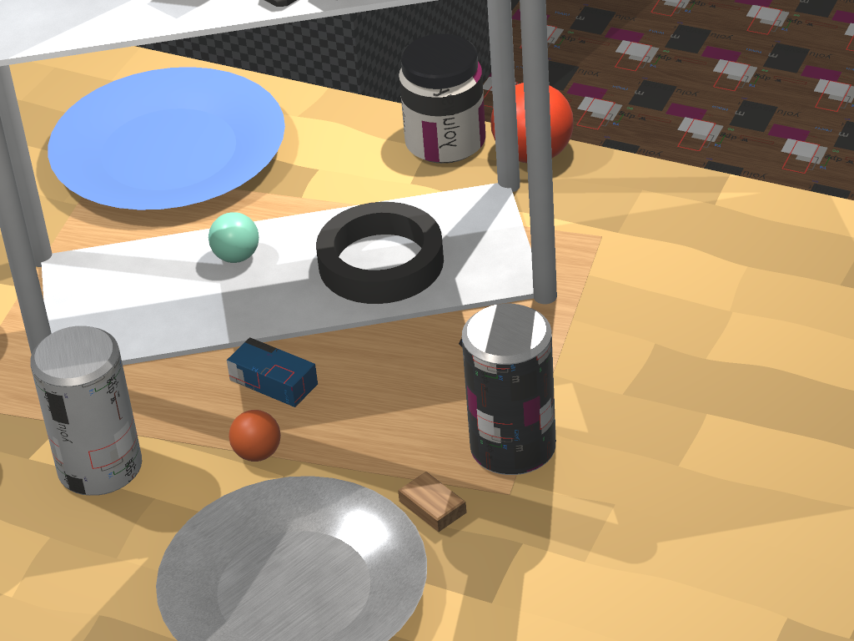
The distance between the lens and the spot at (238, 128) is seven feet.
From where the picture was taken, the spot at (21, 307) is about six feet away.
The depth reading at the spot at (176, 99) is seven feet.
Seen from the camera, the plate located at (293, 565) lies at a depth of five feet.
